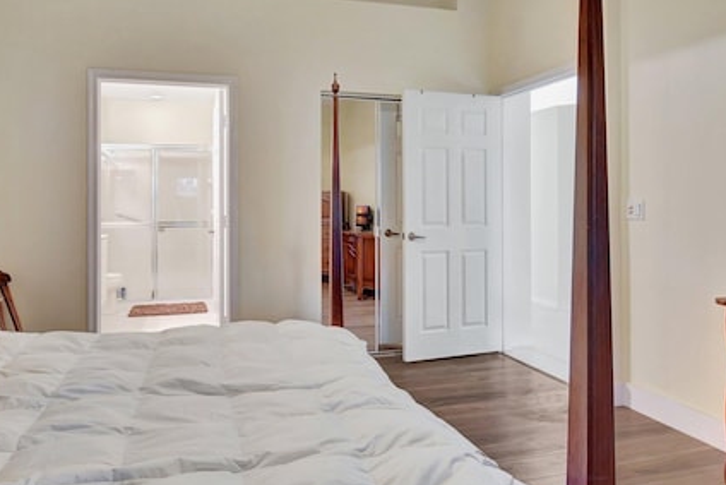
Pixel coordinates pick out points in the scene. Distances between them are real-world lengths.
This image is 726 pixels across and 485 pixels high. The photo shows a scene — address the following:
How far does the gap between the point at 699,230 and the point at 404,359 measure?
2.00 m

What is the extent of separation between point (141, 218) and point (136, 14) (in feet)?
10.4

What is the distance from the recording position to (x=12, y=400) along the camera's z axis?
1226 mm

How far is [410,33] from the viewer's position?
4.04m

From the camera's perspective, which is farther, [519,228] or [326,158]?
[326,158]

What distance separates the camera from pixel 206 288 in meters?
6.27

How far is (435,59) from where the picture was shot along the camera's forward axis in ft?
13.6

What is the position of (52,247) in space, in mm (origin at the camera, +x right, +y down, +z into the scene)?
(-2046, 36, 3299)

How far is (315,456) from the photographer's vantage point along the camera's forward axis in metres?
1.02

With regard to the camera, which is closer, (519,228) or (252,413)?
(252,413)

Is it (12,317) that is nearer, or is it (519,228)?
(12,317)

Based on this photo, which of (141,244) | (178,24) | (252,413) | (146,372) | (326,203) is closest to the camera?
(252,413)

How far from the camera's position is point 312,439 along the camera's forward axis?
3.57ft

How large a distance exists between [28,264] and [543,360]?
3.64 metres

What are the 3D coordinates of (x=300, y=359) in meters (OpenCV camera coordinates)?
(-0.20, 0.35, 1.63)

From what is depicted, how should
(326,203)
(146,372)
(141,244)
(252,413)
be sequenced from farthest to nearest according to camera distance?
(141,244)
(326,203)
(146,372)
(252,413)

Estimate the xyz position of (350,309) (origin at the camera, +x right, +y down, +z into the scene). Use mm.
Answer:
(-152, 667, 5426)

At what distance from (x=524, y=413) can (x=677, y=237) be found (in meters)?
1.23

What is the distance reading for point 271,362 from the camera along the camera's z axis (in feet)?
5.24

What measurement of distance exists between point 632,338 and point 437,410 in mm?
1203

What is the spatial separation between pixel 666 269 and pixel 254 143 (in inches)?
103

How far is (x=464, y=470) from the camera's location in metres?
0.97

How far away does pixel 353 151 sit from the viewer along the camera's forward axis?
4.97 m
